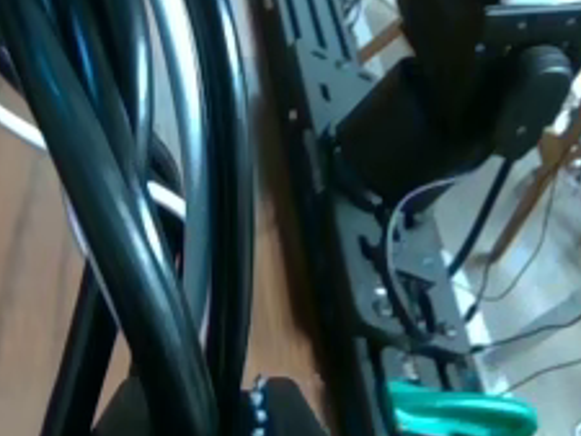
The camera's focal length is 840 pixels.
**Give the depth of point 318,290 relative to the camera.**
40 centimeters

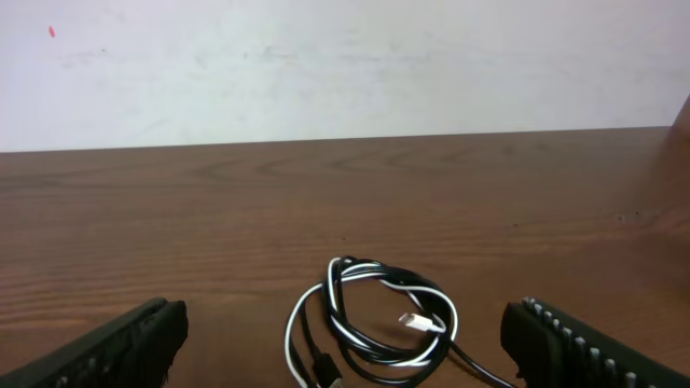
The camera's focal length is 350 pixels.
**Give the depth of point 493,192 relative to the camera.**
50 centimeters

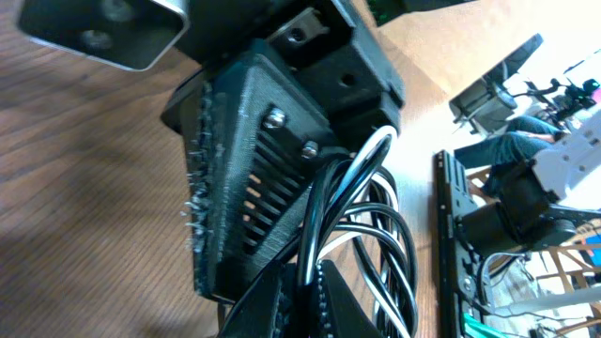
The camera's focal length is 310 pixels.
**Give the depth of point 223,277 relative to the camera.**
9 centimeters

